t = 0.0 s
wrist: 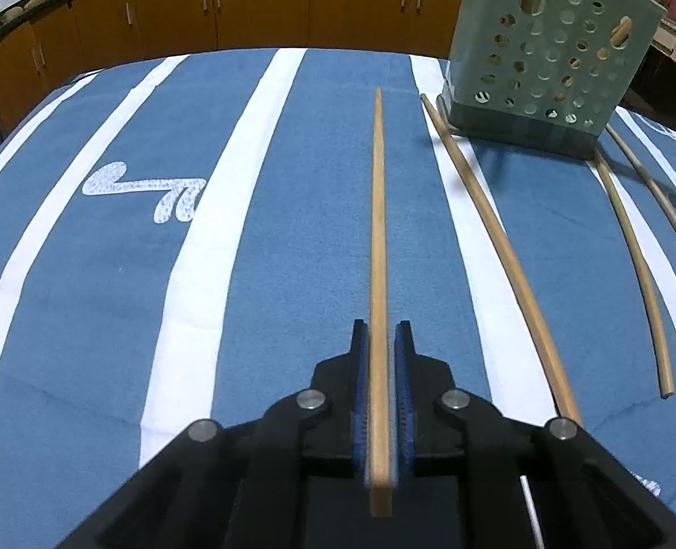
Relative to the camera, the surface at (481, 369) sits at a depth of 12.6 cm.
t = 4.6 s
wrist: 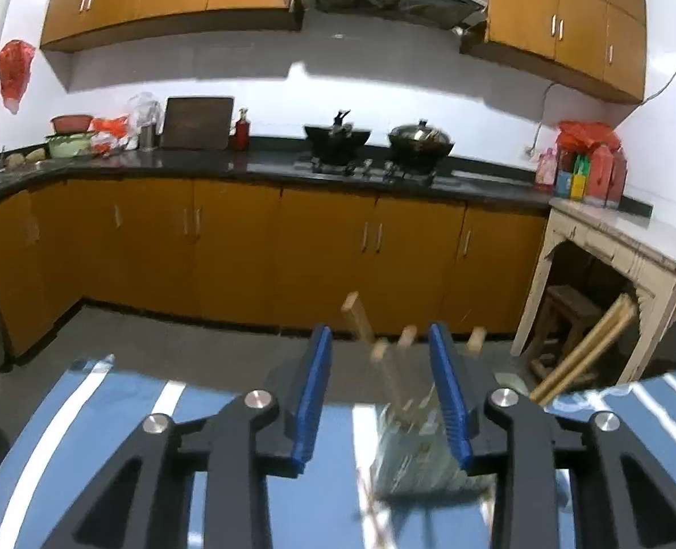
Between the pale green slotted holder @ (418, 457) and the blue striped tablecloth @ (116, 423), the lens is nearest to the pale green slotted holder.
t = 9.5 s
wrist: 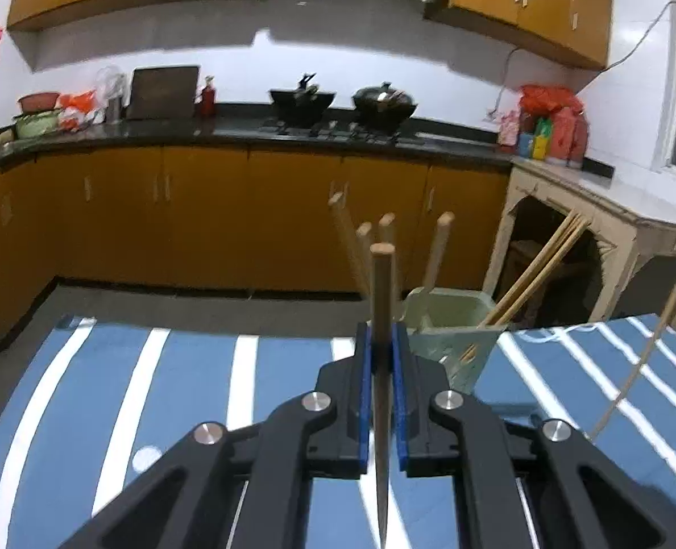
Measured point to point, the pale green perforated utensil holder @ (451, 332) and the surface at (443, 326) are 6.9 cm apart.
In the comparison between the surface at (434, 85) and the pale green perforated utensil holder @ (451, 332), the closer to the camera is the pale green perforated utensil holder @ (451, 332).
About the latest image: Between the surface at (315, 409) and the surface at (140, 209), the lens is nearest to the surface at (315, 409).
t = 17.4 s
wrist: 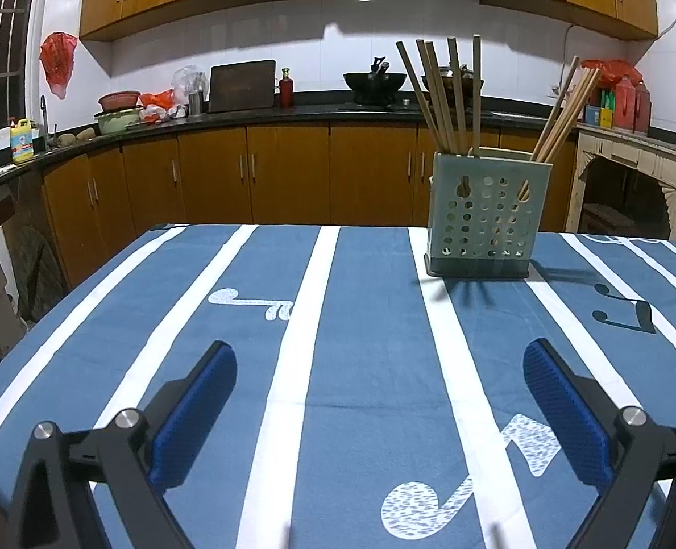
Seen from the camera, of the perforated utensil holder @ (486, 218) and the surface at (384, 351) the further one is the perforated utensil holder @ (486, 218).
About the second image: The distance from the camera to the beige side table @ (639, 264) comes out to 78.0 cm.
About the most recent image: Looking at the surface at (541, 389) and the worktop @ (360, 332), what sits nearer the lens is the surface at (541, 389).
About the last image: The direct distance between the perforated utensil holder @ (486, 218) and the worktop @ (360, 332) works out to 18.9 cm.
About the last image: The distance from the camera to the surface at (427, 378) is 25.8 cm.
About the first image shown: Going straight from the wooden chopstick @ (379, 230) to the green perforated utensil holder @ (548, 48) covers 15.9 cm.
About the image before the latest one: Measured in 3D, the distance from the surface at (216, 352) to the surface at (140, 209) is 123.7 cm.
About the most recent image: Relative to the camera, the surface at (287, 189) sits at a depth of 158.2 cm.
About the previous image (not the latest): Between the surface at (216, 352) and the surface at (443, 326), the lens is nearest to the surface at (443, 326).
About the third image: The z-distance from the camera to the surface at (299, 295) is 174.4 cm.
